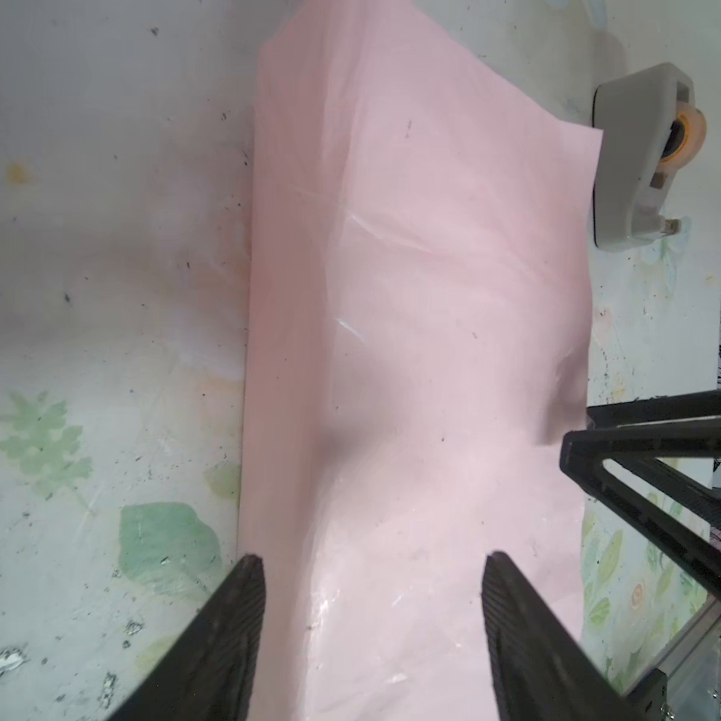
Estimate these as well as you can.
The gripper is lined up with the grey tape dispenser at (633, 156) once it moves 0.19 m right and 0.07 m up.
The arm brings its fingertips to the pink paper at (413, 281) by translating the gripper 0.01 m right, 0.05 m up and 0.05 m forward.
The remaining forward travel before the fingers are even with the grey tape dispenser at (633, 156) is 0.26 m.
